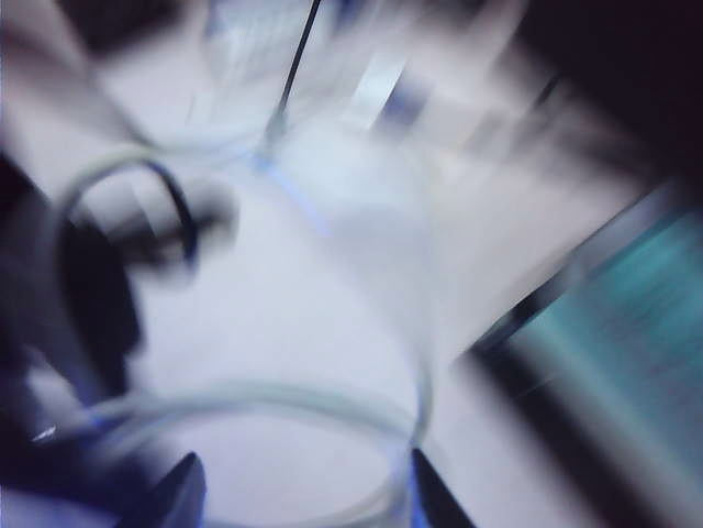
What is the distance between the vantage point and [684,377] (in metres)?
0.346

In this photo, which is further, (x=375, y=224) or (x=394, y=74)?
(x=394, y=74)

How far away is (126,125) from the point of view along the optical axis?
58.0 centimetres

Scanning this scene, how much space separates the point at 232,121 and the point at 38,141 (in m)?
0.221

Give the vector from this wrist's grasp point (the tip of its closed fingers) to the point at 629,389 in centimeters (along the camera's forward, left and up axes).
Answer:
(25.0, -19.6, -5.1)

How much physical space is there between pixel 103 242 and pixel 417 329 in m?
0.355

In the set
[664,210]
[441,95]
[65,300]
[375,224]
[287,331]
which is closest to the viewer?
[65,300]

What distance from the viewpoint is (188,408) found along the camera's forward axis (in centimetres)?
44.2

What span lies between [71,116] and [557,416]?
0.604 m

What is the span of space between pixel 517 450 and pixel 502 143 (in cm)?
32.0

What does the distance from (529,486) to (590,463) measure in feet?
0.184

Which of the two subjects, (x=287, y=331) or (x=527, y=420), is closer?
(x=527, y=420)

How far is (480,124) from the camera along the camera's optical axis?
1.857ft

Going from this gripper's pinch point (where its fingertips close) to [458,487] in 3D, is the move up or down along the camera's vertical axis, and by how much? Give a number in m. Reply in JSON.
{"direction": "down", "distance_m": 0.147}

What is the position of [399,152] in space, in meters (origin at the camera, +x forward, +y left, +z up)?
(0.555, -0.046, 0.122)

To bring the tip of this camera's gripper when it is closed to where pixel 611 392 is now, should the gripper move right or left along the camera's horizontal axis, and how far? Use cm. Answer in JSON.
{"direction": "right", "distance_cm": 18.8}

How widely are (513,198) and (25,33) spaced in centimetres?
65.3

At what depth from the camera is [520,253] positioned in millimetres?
499

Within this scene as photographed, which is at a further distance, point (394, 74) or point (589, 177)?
point (394, 74)

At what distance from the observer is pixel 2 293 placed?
0.465ft

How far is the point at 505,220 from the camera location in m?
0.515

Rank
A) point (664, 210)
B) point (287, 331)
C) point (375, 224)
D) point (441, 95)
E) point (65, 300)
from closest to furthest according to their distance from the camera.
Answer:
1. point (65, 300)
2. point (664, 210)
3. point (287, 331)
4. point (375, 224)
5. point (441, 95)

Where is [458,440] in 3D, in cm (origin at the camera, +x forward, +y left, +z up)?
(42.7, -8.6, -15.2)

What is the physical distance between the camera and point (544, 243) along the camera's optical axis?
0.503m

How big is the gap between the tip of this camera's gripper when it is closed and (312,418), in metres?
0.356

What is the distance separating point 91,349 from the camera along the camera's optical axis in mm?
136

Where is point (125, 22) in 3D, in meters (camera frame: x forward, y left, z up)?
(0.609, 0.282, 0.291)
